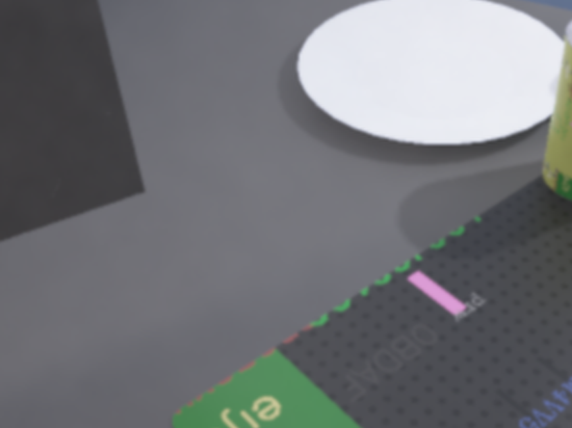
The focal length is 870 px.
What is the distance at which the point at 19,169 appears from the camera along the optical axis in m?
0.453

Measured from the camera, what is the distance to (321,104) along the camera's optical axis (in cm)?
69.2

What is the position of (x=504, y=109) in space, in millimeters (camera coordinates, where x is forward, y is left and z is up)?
(688, -175, 84)

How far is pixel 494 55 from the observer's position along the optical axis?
75.6 cm

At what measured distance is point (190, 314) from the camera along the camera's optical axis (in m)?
0.556

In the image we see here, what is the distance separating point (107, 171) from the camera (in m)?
0.476

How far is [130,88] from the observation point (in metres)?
0.758

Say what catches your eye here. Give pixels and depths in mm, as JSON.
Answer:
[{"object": "plate", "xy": [433, 69], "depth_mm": 745}]

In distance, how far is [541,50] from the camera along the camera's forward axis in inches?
29.13

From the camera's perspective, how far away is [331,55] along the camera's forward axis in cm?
75.7

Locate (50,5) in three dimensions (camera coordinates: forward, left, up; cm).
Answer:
(41.3, 10.4, 9.3)
